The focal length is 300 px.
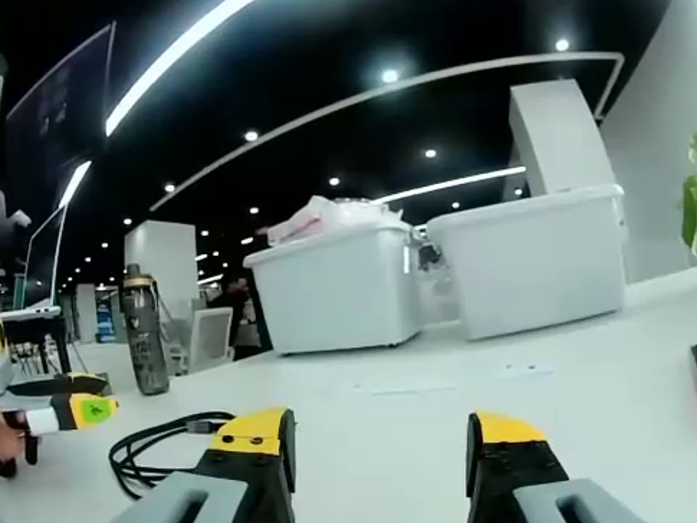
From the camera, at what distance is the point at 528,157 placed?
2.487m

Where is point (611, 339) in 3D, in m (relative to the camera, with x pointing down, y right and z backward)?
(0.105, 0.345, -0.282)

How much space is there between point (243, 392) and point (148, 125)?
3.452 m

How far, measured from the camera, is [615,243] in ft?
1.287

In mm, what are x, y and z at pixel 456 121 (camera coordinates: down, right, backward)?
(-1794, 1317, -3388)

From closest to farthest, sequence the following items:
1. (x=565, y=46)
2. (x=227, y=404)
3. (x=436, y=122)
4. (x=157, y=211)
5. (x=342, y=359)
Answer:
(x=227, y=404) → (x=342, y=359) → (x=565, y=46) → (x=436, y=122) → (x=157, y=211)

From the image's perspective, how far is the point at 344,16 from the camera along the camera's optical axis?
183.1 centimetres

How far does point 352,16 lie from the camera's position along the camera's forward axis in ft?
6.022

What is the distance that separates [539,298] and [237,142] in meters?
3.655

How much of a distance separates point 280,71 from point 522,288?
2796mm

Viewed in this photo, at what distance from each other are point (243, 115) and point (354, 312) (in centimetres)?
305.1

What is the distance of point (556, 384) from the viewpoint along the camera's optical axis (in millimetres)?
230

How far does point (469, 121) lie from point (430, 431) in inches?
157.12

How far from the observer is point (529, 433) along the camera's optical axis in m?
0.072

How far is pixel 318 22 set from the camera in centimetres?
187.0

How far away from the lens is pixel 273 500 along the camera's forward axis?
0.063 meters

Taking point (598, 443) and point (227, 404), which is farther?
point (227, 404)

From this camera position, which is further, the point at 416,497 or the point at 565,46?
the point at 565,46

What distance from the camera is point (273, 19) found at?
1776mm

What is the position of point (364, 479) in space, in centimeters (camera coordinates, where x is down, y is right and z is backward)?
(14.5, 0.6, -16.6)

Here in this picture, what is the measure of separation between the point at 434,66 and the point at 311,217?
2619 mm

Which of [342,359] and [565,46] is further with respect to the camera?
[565,46]

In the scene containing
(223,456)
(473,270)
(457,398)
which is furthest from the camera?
(473,270)
